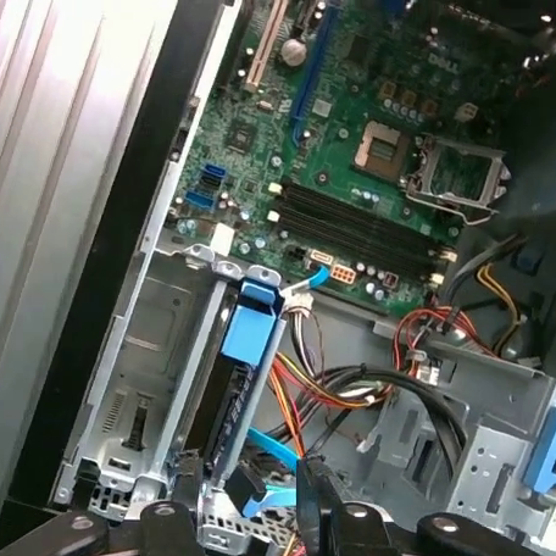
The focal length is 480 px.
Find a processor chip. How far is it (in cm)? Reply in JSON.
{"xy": [382, 153], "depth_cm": 38.7}
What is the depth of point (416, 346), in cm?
38.6
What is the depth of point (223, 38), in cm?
22.3
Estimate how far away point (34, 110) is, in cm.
37.6
